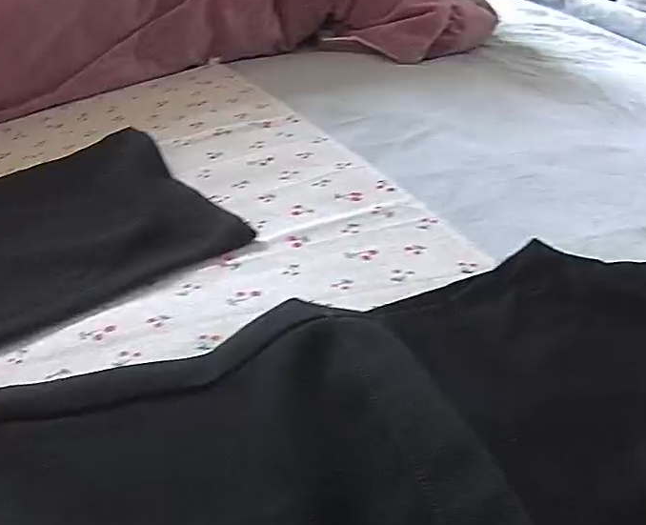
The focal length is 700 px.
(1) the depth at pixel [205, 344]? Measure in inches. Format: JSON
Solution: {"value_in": 12.8}
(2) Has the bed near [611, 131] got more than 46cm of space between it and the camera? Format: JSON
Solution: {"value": true}
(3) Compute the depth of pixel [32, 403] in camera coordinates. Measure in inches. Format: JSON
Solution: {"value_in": 11.2}
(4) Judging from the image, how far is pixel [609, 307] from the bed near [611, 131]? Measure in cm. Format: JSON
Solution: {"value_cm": 30.2}
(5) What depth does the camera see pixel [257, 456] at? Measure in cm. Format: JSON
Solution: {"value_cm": 25.1}
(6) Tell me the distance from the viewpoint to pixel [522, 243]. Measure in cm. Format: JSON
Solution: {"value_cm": 41.1}
